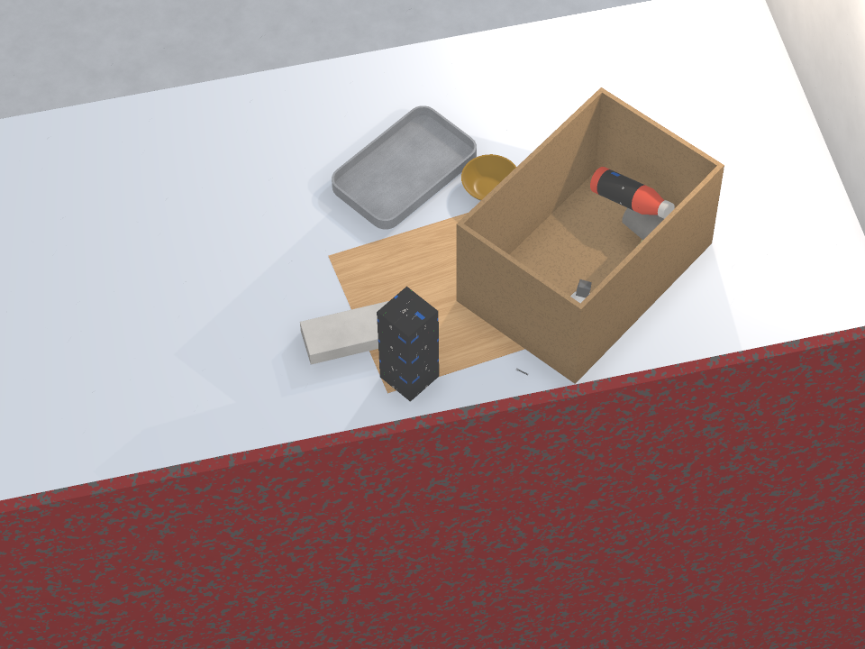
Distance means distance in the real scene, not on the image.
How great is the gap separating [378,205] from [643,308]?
0.509 m

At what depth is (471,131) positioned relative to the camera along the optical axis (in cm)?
405.2

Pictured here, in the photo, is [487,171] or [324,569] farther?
[487,171]

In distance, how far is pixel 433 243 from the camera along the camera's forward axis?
3911mm

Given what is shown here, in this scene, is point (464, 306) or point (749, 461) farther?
point (464, 306)

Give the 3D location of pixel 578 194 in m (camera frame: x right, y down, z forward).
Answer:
(0.258, -0.230, 3.965)

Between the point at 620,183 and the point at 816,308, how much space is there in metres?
0.396

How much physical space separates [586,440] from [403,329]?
1.290 feet

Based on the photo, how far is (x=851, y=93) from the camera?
12.575ft

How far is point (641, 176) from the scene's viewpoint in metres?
3.903

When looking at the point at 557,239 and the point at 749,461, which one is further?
the point at 557,239

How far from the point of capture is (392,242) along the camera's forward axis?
3913 millimetres

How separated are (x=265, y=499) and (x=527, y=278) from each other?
61.8 cm

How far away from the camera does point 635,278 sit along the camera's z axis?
3691mm

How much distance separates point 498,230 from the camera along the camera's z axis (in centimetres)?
379.4

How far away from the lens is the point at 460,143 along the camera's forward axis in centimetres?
403.2

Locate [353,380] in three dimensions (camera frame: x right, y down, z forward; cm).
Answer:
(-13.2, 9.4, 375.5)
